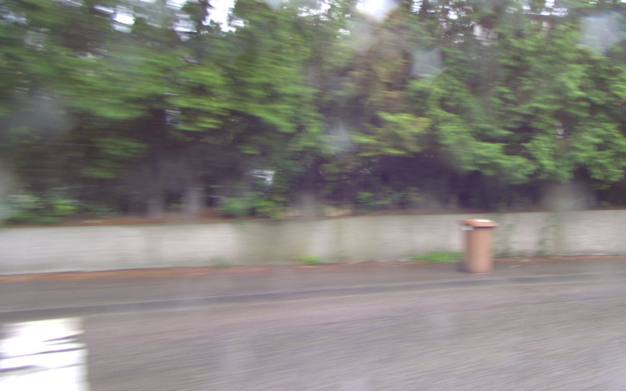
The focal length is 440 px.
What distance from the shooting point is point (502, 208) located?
10.1 m

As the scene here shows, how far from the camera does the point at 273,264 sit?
8.04 metres

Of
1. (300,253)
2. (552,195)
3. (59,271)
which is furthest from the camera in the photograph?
(552,195)

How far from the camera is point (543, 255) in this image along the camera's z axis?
380 inches

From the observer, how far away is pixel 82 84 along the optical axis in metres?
6.17

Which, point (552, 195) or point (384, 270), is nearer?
point (384, 270)

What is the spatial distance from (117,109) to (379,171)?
520 cm

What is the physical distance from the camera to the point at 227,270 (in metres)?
7.64

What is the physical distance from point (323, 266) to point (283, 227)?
1.01 meters

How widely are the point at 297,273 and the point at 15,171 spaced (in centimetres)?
451

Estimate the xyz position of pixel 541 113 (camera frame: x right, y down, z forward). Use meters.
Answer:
(5.13, -1.77, 9.41)

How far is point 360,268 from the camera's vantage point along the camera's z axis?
836cm

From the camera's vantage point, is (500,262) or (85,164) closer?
(85,164)

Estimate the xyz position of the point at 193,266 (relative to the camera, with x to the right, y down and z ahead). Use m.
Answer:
(-1.97, 1.13, 7.56)

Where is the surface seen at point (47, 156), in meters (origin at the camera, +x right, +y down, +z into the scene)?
(-3.97, -0.56, 7.05)

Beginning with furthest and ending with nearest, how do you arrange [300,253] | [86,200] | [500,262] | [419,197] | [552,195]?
[552,195] → [419,197] → [500,262] → [300,253] → [86,200]

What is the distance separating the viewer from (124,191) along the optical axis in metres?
7.54

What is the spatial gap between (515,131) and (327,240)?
15.5ft

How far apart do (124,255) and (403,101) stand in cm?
535

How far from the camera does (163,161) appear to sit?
7768 mm

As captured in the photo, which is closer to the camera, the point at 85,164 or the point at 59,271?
the point at 59,271

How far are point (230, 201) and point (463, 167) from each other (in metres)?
4.27

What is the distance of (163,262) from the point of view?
292 inches
